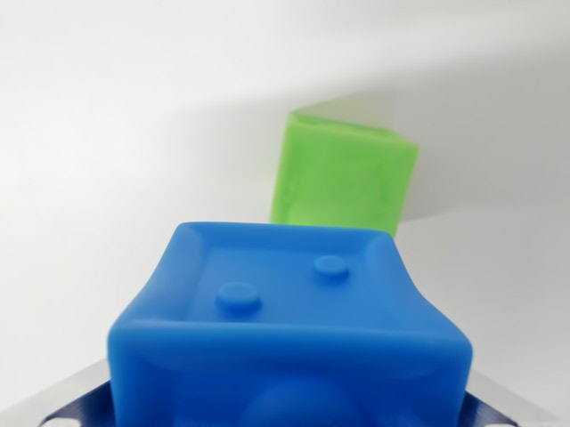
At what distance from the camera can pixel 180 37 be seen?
0.713ft

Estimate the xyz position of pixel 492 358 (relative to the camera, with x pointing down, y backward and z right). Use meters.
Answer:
(0.084, -0.267, 0.117)

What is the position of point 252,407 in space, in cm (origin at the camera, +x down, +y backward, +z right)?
(3.1, -7.3, -0.6)

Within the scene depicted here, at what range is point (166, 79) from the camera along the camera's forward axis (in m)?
0.22

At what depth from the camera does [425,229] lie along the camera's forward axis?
0.24 meters

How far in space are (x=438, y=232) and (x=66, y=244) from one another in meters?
0.20

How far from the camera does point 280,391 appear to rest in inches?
2.83

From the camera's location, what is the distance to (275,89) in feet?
0.73

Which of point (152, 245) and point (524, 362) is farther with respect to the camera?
point (524, 362)

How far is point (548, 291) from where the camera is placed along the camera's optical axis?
0.835 ft

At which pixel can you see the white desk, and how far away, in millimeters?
(107, 133), 230 millimeters

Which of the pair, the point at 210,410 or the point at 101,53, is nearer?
the point at 210,410

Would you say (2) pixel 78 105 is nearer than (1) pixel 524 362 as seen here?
Yes

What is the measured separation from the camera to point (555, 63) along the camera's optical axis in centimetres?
22.0

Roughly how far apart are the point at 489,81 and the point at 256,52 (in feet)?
0.38

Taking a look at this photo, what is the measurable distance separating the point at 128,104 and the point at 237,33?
0.07 m

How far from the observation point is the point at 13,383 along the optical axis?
273 millimetres

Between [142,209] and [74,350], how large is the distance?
9.8cm
